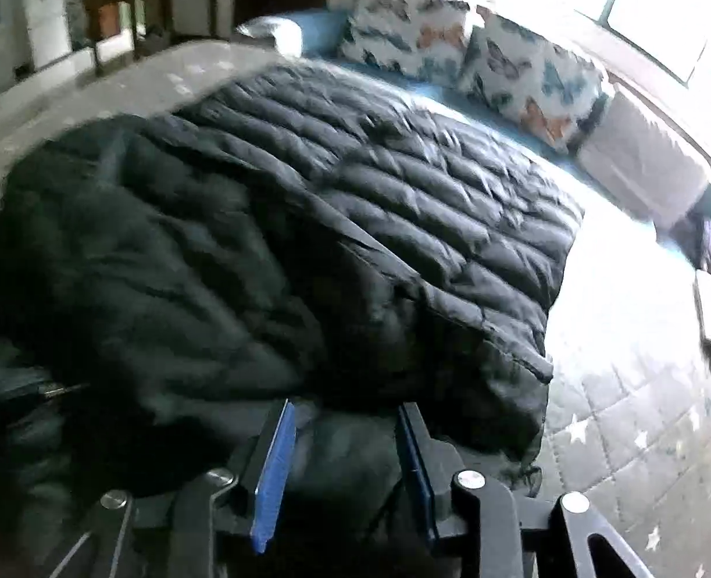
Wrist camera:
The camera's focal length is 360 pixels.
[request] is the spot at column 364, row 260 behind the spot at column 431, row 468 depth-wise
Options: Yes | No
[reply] Yes
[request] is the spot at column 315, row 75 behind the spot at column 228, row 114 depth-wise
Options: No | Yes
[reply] Yes
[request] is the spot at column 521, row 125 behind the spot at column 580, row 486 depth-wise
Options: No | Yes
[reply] Yes
